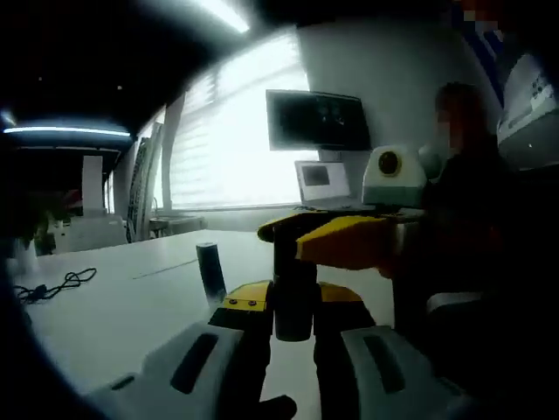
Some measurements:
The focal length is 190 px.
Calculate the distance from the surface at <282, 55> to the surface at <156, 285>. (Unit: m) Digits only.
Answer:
1.848
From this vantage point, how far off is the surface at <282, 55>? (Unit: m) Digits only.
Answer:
1.308
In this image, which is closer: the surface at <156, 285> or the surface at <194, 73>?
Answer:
surface at <156, 285>
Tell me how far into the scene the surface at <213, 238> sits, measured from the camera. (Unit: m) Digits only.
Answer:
0.915
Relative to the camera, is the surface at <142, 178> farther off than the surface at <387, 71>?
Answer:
Yes.
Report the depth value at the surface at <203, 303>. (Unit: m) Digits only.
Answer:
0.285
